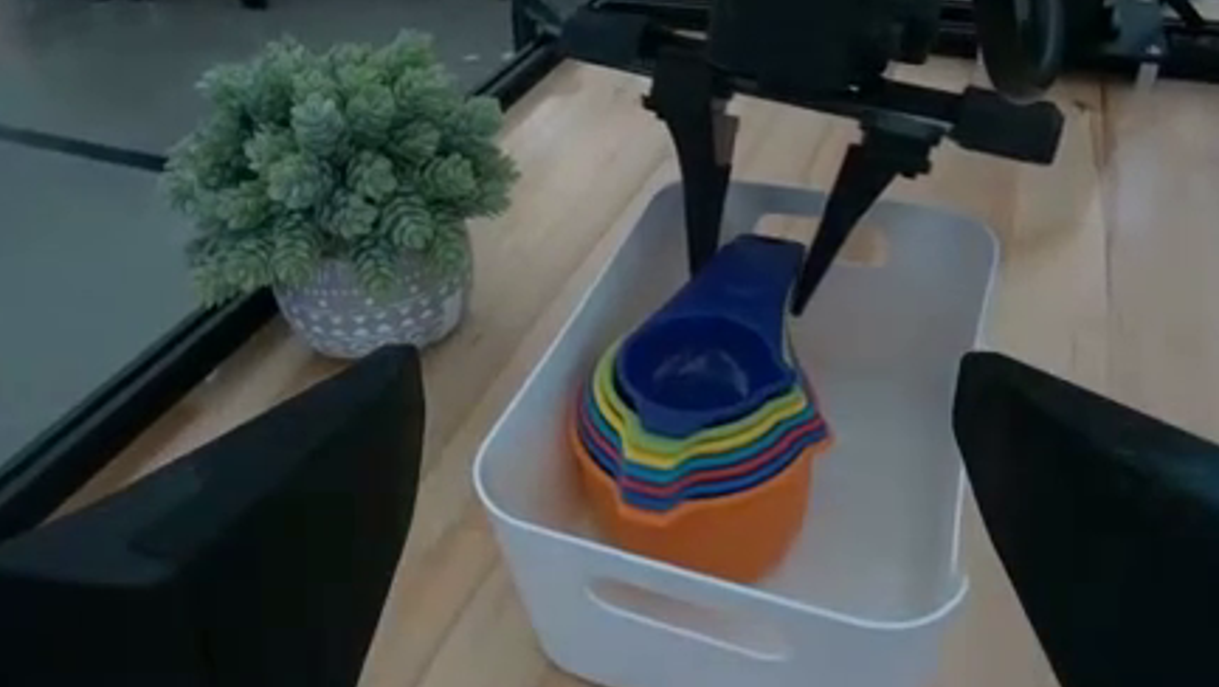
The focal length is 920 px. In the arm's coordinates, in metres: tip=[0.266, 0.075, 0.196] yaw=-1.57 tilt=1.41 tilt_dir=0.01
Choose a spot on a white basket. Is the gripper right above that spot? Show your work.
White basket: pixel (705, 634)
Where the gripper would land: below the picture
Gap right in the picture ~ 0.005 m
Gap up in the picture ~ 0.076 m
Picture right, in the arm's axes = (cos(yaw), sin(yaw)) = (cos(-1.57), sin(-1.57)) = (0.001, -1.000)
Picture up, in the arm's axes = (-sin(yaw), cos(yaw)) = (1.000, 0.001)
Move = gap right * picture right + gap up * picture up = 0.005 * (0.001, -1.000) + 0.076 * (1.000, 0.001) = (0.076, -0.005) m
Target = tip + move = (0.266, 0.075) + (0.076, -0.005) = (0.342, 0.070) m
Distance to move = sqrt(0.076**2 + (-0.005)**2) = 0.076 m
Lined up (within 0.02 m)? 0.076 >= 0.02, so no
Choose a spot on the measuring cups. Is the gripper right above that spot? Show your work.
Measuring cups: pixel (691, 429)
Where the gripper would land: below the picture
Gap right in the picture ~ 0.004 m
Gap up in the picture ~ 0.125 m
Picture right, in the arm's axes = (cos(yaw), sin(yaw)) = (cos(-1.57), sin(-1.57)) = (0.001, -1.000)
Picture up, in the arm's axes = (-sin(yaw), cos(yaw)) = (1.000, 0.001)
Move = gap right * picture right + gap up * picture up = 0.004 * (0.001, -1.000) + 0.125 * (1.000, 0.001) = (0.125, -0.004) m
Target = tip + move = (0.266, 0.075) + (0.125, -0.004) = (0.391, 0.071) m
Distance to move = sqrt(0.125**2 + (-0.004)**2) = 0.125 m
Lined up (within 0.02 m)? 0.125 >= 0.02, so no
